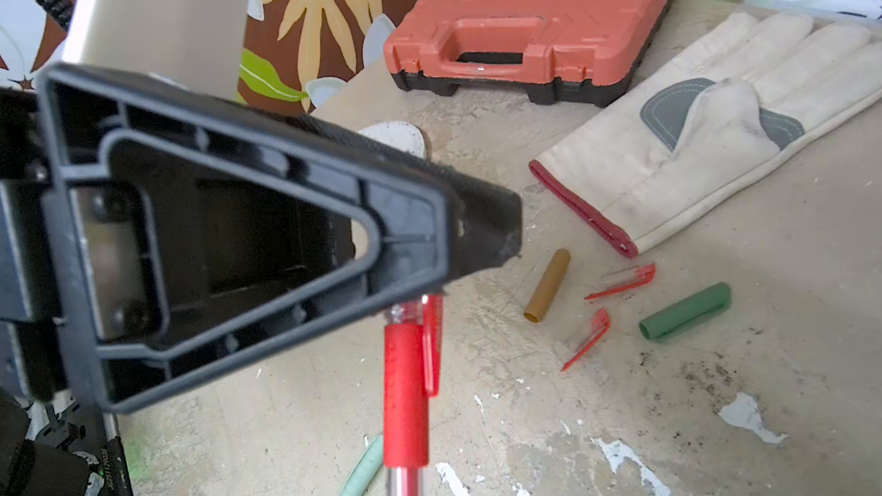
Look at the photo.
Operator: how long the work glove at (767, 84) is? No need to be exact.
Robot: Measured along its longest side, the work glove at (767, 84) is about 25 centimetres.
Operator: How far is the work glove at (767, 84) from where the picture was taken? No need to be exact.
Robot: The estimated depth of the work glove at (767, 84) from the camera is 34 centimetres.
